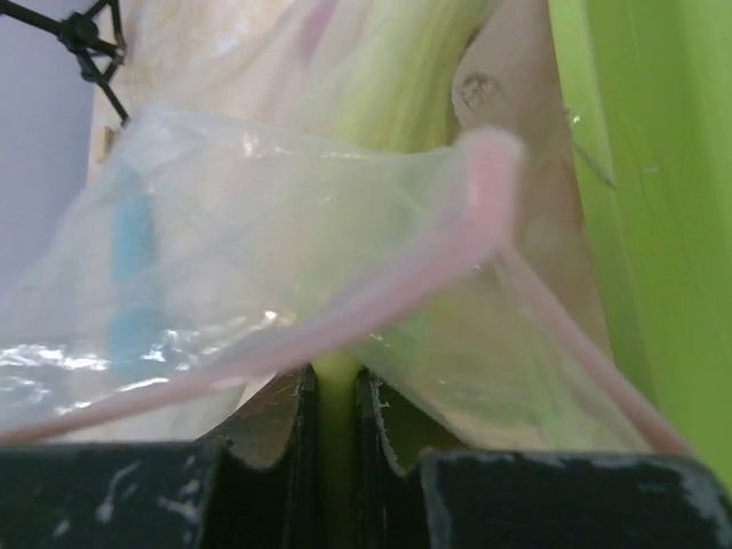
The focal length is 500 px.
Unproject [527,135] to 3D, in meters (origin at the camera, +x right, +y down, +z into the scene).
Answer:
(0.070, -0.060, 0.216)

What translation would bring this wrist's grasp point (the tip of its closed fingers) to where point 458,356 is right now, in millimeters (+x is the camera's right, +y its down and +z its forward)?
(35, 3, 2)

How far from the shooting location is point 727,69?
174mm

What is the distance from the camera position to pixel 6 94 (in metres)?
0.590

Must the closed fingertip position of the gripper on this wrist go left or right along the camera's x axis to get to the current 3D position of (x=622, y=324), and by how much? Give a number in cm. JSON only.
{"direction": "right", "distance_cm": 6.7}

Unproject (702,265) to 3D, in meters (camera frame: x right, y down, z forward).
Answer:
(0.113, -0.003, 0.167)

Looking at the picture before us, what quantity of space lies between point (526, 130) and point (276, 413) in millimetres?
178

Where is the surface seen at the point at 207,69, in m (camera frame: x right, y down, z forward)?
(-0.136, -0.176, 0.422)

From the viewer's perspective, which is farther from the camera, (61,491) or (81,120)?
(81,120)

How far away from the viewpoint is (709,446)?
0.512 ft

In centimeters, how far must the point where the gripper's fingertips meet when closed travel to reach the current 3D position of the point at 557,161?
12.6

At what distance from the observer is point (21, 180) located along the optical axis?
595 mm

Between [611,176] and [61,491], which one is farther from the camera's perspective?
[611,176]

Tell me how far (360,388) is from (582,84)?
9.5 cm

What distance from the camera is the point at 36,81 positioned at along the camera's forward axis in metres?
0.614

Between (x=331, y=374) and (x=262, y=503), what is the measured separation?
70 millimetres

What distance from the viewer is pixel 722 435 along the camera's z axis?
0.157 metres

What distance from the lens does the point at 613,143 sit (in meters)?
0.128

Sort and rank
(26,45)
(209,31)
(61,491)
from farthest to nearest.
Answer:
(26,45)
(209,31)
(61,491)

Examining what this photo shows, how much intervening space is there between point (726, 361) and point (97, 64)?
630 millimetres

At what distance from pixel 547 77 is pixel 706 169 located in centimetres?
7.6

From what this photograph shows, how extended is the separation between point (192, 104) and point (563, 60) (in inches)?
14.87

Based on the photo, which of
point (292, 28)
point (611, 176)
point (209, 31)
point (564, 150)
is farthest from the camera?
point (209, 31)

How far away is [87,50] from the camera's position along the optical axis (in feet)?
1.662

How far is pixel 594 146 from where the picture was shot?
124mm

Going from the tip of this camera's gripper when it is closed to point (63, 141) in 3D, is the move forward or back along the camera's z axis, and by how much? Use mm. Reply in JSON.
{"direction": "forward", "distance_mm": 482}

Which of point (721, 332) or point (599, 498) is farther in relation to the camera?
point (721, 332)
